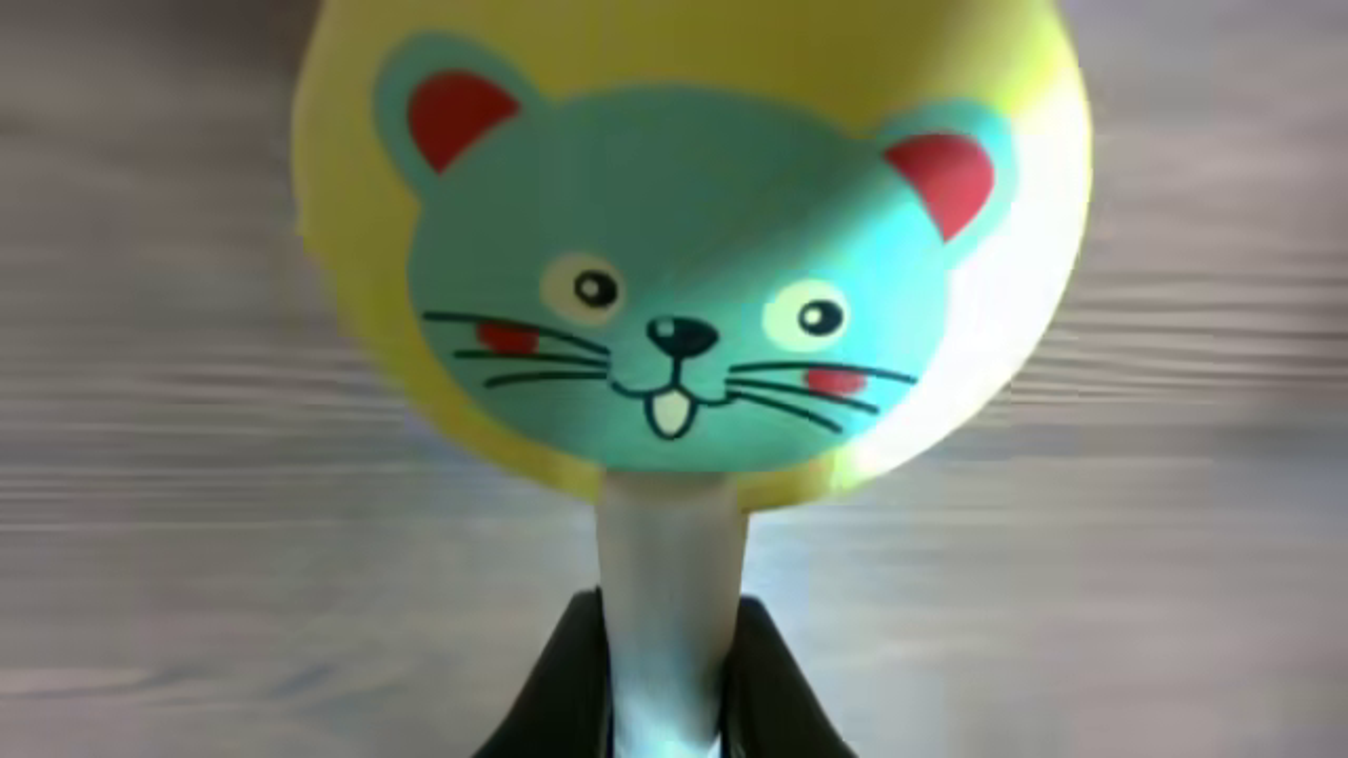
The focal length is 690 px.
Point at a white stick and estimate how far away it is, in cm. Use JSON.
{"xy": [670, 519], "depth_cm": 7.7}
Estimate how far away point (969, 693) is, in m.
0.24
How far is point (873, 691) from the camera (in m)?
0.23
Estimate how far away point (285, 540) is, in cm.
15.6
